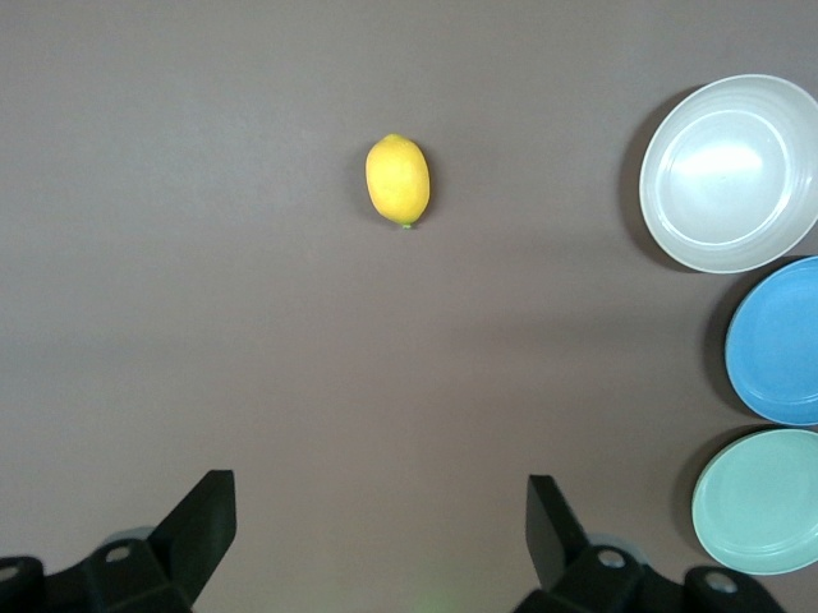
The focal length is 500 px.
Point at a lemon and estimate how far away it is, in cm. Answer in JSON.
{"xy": [396, 162], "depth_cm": 47.3}
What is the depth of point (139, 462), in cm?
61.2
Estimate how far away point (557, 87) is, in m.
0.51
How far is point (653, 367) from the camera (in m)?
0.58
